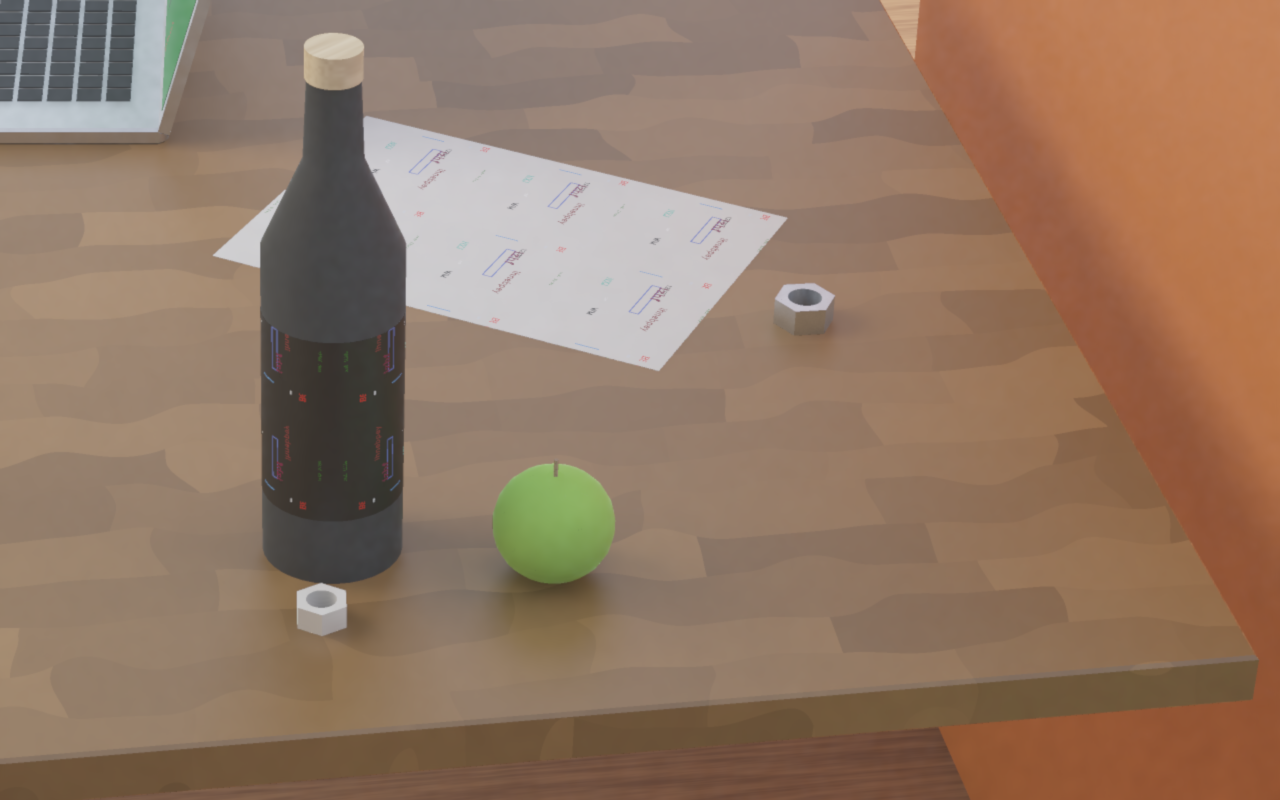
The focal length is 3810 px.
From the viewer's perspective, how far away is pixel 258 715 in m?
1.935

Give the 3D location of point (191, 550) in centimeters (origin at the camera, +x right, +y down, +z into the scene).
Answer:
(-24.3, 8.1, 206.0)

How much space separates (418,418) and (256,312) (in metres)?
0.152

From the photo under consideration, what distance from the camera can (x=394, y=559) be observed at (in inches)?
80.99

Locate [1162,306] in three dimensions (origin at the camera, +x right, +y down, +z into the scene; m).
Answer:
(0.335, -0.060, 2.440)

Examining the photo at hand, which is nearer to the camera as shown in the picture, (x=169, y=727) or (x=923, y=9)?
(x=169, y=727)

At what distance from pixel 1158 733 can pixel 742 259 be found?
0.438 metres

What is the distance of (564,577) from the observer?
2.028 metres

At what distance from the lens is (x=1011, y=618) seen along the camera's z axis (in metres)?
2.040

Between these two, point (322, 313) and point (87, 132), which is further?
point (87, 132)

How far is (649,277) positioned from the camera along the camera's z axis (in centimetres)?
233.6

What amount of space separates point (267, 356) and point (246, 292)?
318mm

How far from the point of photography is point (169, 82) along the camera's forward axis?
2.445 meters

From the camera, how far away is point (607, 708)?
1954mm

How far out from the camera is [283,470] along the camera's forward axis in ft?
6.597

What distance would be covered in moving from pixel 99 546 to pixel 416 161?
479mm

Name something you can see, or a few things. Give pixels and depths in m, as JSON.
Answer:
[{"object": "nut", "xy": [804, 309], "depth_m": 2.277}]

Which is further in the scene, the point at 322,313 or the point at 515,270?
the point at 515,270
